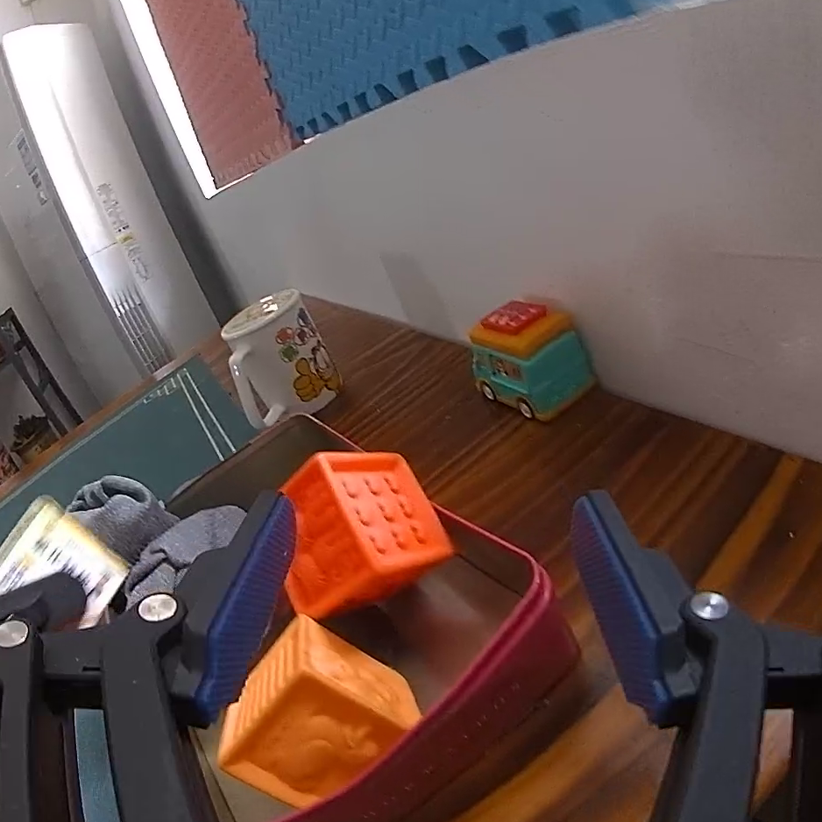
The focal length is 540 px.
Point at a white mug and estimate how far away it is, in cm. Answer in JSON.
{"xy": [279, 357], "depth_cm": 46.8}
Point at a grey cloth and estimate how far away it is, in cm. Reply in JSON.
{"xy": [212, 527], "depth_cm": 27.4}
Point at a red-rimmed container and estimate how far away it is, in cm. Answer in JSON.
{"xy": [494, 646], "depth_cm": 15.8}
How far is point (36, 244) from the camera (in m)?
1.29
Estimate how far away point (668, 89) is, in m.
0.20
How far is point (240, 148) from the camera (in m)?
0.87
